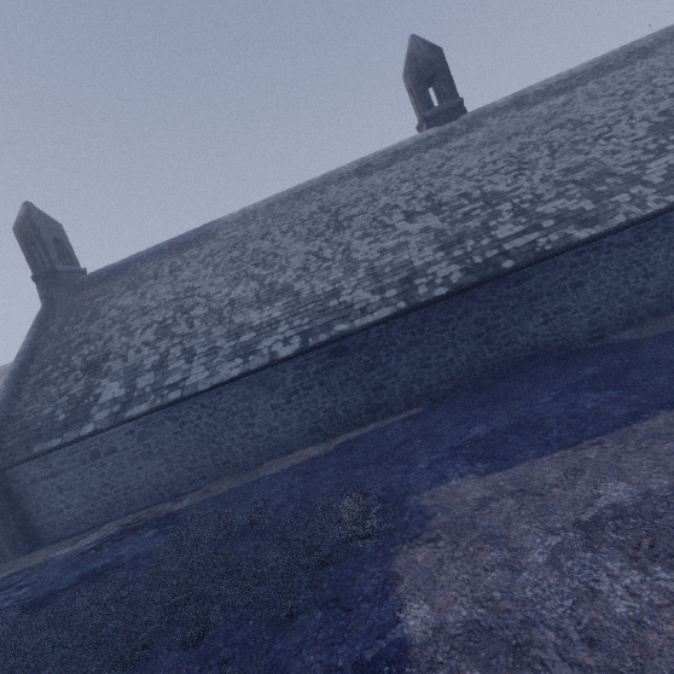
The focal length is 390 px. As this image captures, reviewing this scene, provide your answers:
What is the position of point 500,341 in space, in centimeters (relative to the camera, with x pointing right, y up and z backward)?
(474, -10, -1123)

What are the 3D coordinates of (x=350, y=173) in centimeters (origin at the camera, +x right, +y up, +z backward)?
(60, 720, -1663)

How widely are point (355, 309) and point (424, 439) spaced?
423 cm

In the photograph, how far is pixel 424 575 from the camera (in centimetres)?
552

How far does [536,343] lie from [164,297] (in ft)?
43.2

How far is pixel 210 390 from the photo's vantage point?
1186 cm

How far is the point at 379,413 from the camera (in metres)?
11.7

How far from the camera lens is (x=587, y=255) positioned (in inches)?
424

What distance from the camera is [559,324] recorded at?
1108 cm

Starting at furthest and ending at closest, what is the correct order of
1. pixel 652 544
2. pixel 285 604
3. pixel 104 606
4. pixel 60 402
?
pixel 60 402
pixel 104 606
pixel 285 604
pixel 652 544

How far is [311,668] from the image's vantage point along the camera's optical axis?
4.85m

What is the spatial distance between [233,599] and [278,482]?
4.22 metres

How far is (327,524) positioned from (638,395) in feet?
21.3

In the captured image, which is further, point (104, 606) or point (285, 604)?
point (104, 606)

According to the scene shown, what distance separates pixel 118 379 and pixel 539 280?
535 inches

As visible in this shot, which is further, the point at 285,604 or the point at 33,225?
the point at 33,225

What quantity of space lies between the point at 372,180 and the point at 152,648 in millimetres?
15454

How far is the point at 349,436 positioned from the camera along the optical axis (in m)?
11.5

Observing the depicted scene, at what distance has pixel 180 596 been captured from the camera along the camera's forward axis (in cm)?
649

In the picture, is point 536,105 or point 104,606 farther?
point 536,105

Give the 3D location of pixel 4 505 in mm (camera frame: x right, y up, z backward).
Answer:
(-10435, -5252, -12318)

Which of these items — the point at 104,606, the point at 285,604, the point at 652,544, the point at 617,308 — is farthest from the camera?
the point at 617,308

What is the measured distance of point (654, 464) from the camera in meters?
5.81
